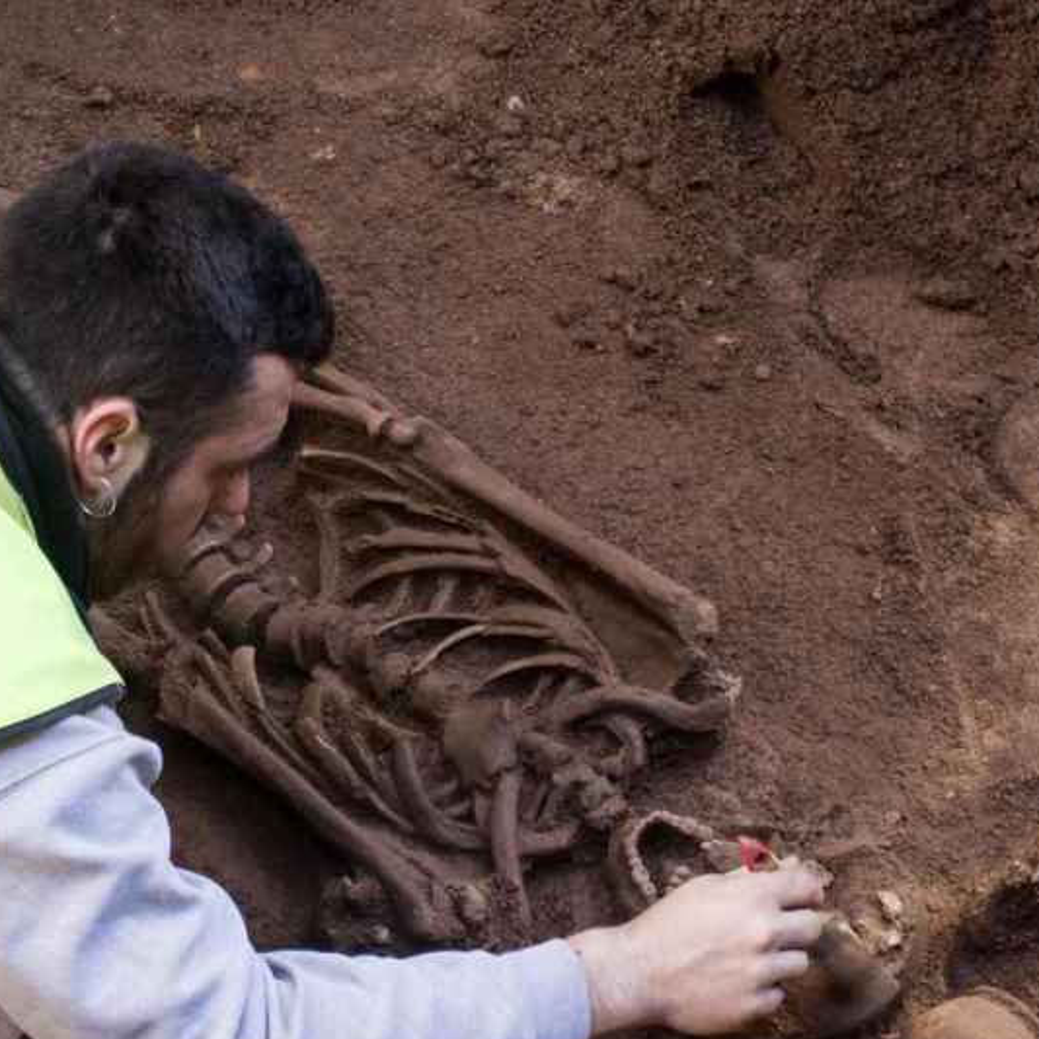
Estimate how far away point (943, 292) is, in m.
3.62
